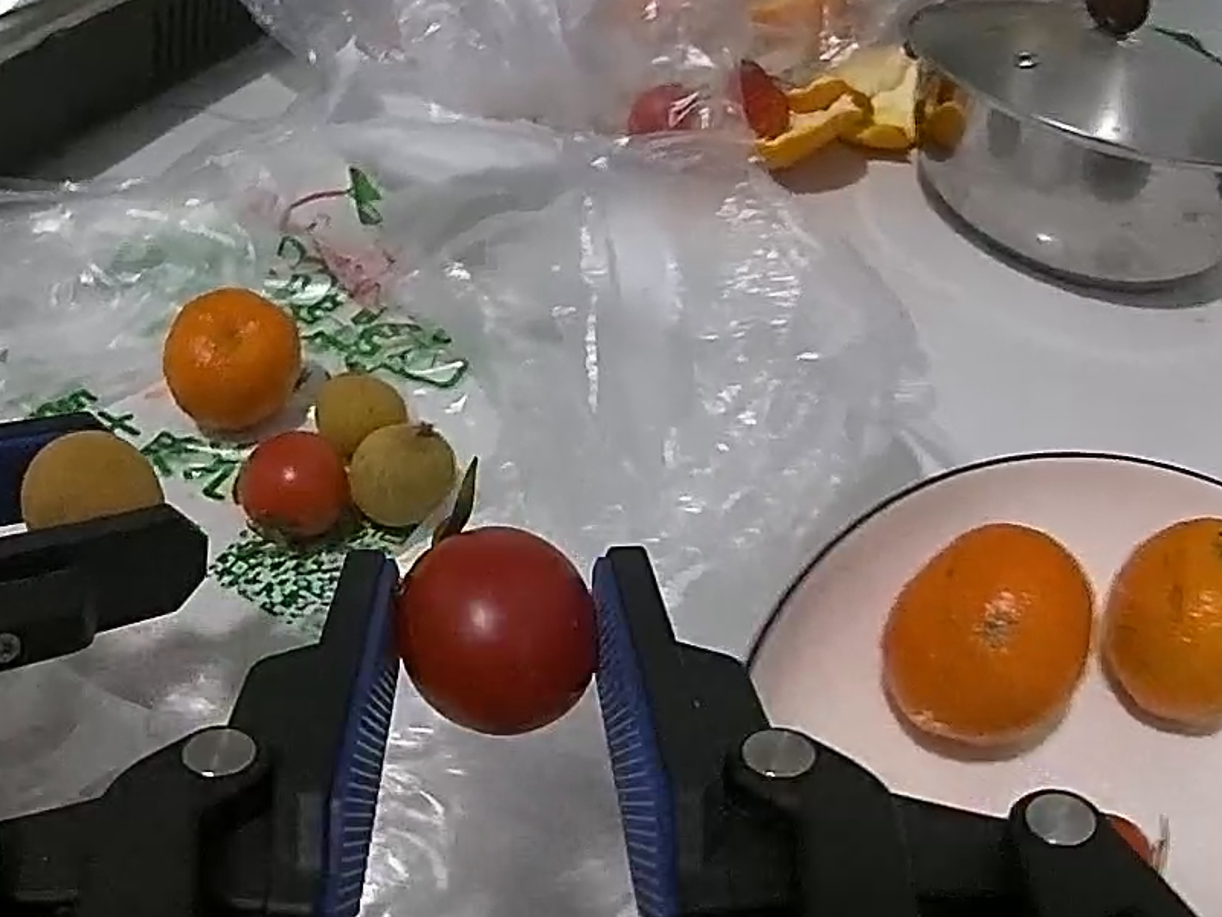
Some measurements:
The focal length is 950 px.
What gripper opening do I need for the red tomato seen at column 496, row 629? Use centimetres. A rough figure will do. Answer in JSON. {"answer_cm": 3}
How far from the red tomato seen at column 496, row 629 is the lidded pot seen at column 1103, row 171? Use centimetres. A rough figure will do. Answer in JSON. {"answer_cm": 27}
